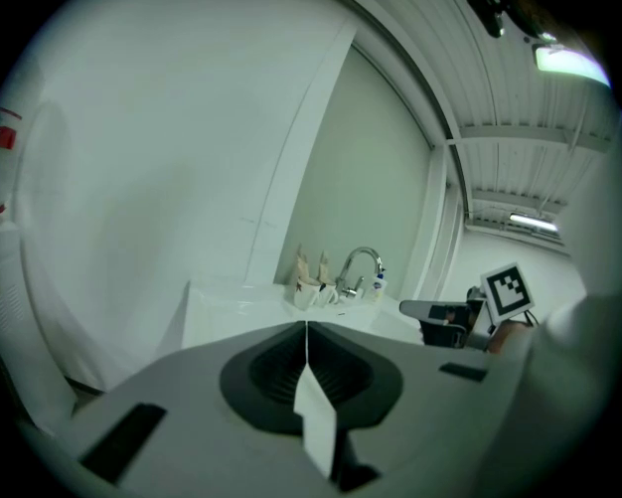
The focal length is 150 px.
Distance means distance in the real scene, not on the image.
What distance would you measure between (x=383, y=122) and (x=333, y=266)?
3.582 feet

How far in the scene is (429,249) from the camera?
1383 mm

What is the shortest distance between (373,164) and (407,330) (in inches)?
37.94

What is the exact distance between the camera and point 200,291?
1.112 feet

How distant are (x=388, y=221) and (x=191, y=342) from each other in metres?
1.23

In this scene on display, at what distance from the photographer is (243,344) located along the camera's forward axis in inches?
2.78

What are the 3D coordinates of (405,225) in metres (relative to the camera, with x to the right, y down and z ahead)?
(0.878, -0.220, 1.251)

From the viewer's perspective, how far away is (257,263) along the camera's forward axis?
45.3cm

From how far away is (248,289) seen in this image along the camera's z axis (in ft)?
1.41

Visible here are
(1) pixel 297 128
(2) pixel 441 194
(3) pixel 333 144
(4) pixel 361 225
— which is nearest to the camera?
(1) pixel 297 128

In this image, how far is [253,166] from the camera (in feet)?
1.25

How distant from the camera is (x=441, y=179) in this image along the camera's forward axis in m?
1.34

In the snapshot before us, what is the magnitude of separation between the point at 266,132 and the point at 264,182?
157 mm

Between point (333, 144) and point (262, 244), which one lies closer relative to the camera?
point (262, 244)

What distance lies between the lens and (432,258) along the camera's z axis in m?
2.04

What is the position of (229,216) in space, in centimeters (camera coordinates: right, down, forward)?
(-22.8, -9.2, 38.1)

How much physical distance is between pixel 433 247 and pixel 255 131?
6.340 feet

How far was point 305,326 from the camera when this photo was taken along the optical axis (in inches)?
3.95

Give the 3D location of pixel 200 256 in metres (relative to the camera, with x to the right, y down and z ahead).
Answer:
(-0.307, 0.022, 0.360)

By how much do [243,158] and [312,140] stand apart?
0.24 meters

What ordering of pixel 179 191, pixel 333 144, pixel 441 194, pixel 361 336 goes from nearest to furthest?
pixel 361 336 < pixel 179 191 < pixel 333 144 < pixel 441 194

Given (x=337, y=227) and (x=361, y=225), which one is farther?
(x=361, y=225)

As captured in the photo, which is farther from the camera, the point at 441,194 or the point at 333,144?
the point at 441,194
